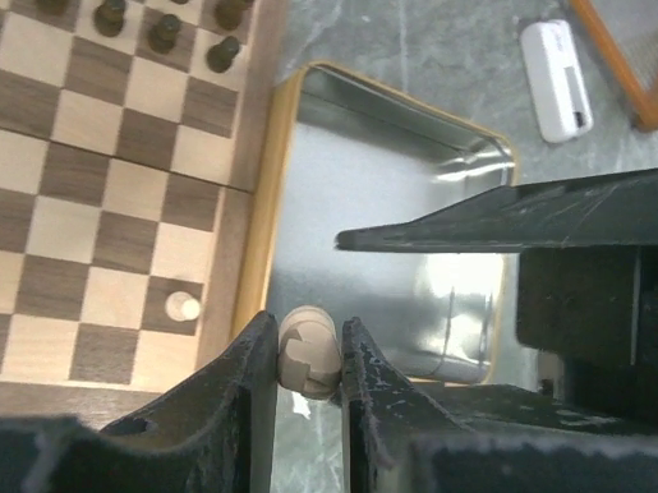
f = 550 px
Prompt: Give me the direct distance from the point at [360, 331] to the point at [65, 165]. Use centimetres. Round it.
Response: 22

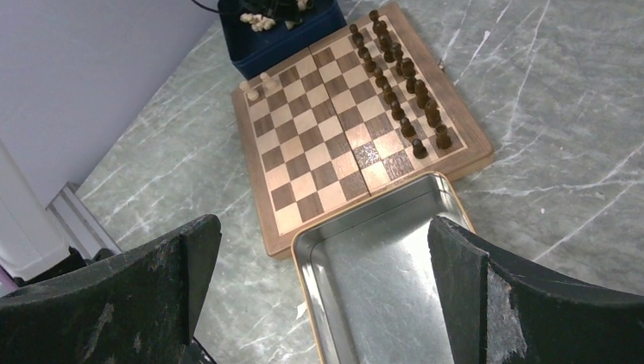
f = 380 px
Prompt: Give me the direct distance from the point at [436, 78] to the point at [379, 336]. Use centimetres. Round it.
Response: 31

